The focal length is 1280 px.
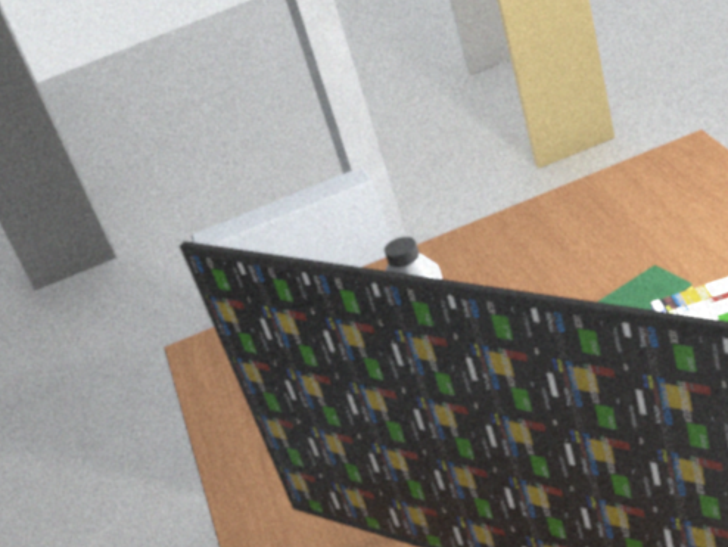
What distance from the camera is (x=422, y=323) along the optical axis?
3.273 ft

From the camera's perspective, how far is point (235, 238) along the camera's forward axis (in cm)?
242.2

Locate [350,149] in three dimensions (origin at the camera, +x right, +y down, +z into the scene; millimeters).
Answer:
(-27, -238, 2471)

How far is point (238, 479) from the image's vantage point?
1500 millimetres

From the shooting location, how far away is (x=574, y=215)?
1.77 metres

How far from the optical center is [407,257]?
1147 mm

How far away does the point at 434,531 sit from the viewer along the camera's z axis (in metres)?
1.17

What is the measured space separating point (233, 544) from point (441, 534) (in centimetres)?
33.1

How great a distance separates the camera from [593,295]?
1.60 m

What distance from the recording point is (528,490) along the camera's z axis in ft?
3.45

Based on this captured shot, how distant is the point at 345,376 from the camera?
1.10 metres

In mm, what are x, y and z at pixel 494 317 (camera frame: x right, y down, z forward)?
(96, 33, 946)

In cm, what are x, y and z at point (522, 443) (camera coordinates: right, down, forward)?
(12.7, 13.5, 101.8)
